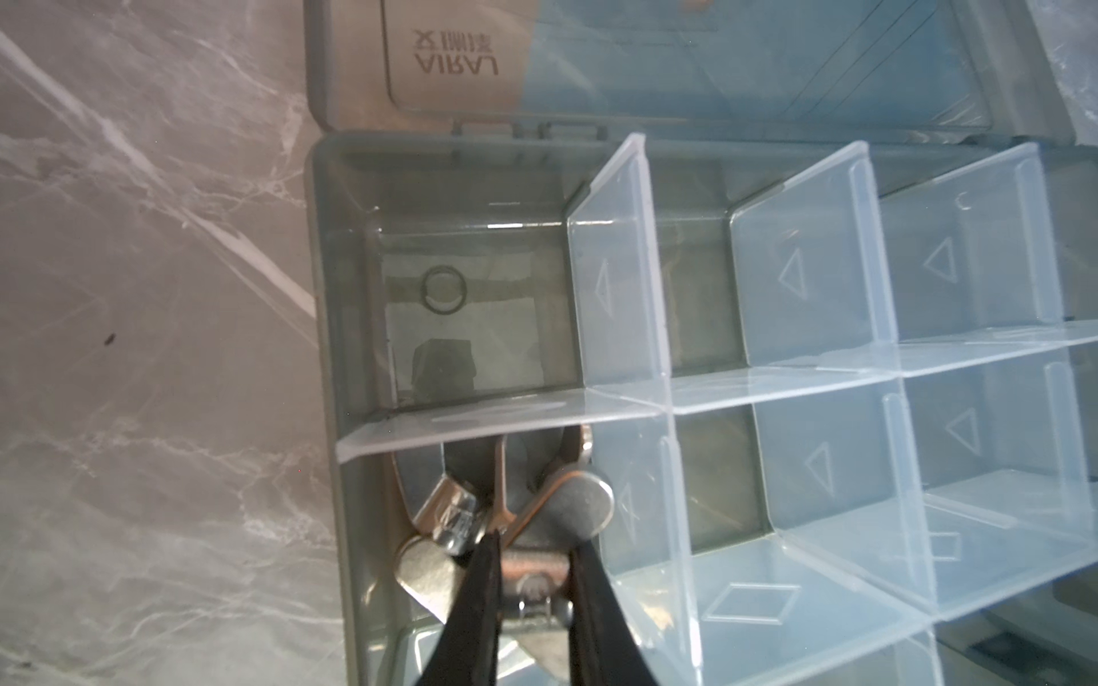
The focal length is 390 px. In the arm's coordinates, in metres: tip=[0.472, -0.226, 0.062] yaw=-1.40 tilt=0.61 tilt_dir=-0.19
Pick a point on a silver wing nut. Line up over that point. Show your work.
Silver wing nut: pixel (531, 563)
Where the gripper would land: (532, 559)
Error right in the picture ~ -0.003 m
Error up in the picture ~ 0.004 m
Picture right, in the arm's axes = (cos(yaw), sin(yaw)) = (cos(-1.40), sin(-1.40)) = (0.170, -0.985)
Picture up, in the arm's axes = (-sin(yaw), cos(yaw)) = (0.985, 0.170)
Move = error right * picture right + error up * picture up = -0.003 * (0.170, -0.985) + 0.004 * (0.985, 0.170) = (0.003, 0.004) m
Goal = tip + move = (0.472, -0.226) + (0.003, 0.004) = (0.475, -0.222) m
Distance to move = sqrt(0.003**2 + 0.004**2) = 0.005 m
Lined up already (within 0.02 m)? 0.005 < 0.02, so yes
